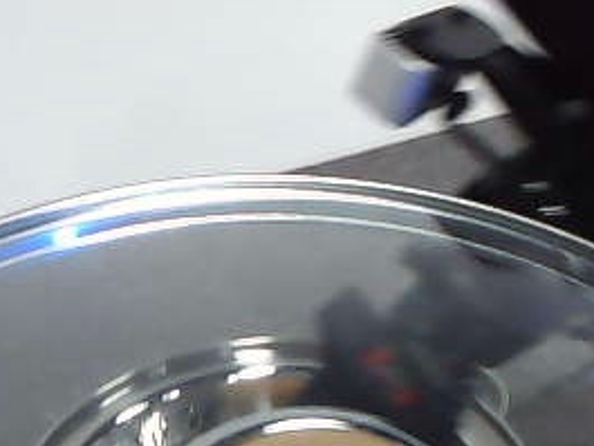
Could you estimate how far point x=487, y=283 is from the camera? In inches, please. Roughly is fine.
roughly 8 inches
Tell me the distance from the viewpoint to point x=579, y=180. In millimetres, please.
roughly 365 millimetres
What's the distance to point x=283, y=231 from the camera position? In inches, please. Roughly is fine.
roughly 8 inches
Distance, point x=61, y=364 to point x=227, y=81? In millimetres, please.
roughly 754 millimetres
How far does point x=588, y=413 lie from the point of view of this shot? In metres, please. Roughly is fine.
roughly 0.20 metres
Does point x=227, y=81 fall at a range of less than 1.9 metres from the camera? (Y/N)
Y
